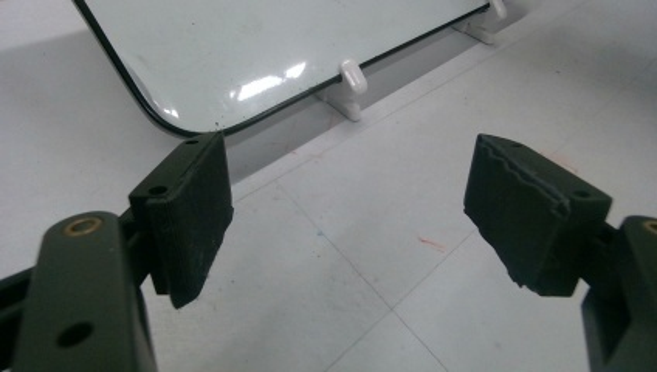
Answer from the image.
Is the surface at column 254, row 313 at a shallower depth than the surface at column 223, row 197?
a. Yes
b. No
b
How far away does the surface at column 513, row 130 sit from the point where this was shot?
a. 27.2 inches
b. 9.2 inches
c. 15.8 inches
b
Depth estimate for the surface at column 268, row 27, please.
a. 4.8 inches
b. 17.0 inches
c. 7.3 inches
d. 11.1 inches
c
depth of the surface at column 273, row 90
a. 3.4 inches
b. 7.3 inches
b
